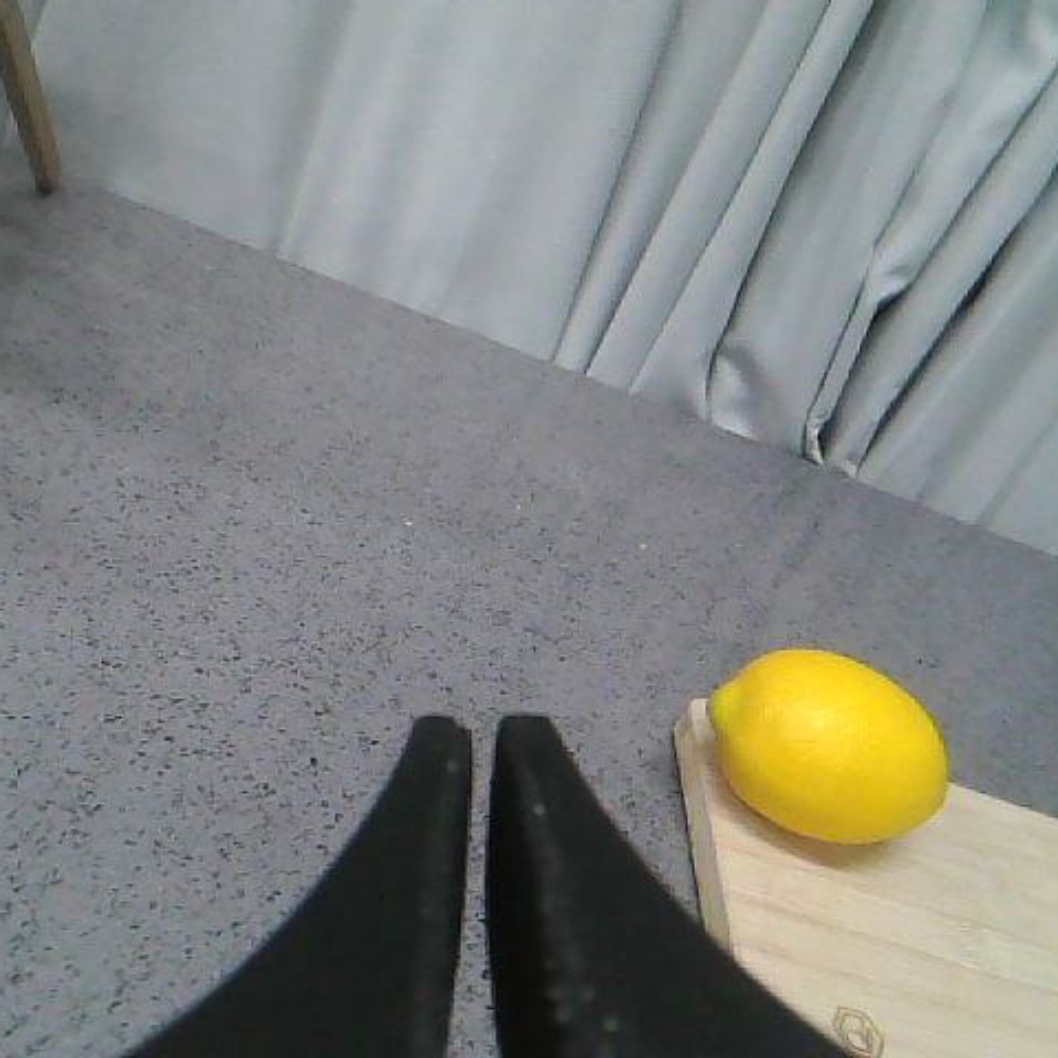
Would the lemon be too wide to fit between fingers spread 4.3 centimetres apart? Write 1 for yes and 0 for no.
1
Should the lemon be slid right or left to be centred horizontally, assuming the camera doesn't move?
left
